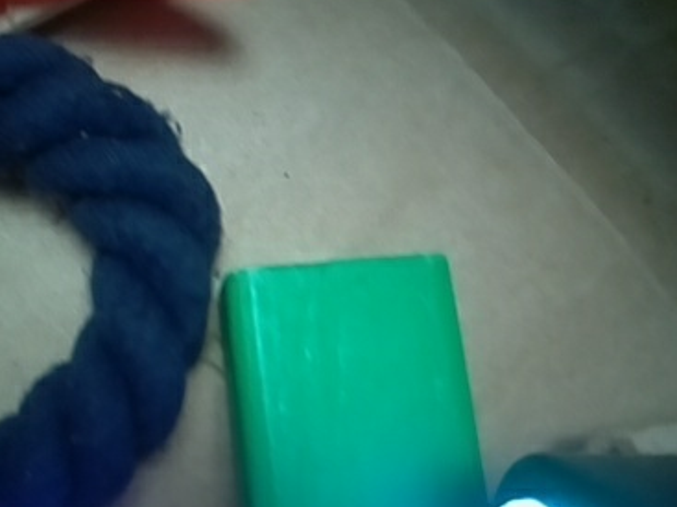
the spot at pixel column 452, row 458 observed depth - 8.1 cm.
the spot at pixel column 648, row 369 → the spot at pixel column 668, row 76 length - 4.7 cm.
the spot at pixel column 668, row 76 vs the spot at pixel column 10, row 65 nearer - The spot at pixel column 10, row 65.
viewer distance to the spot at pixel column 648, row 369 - 10.0 cm.
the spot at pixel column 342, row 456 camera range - 7.7 cm.
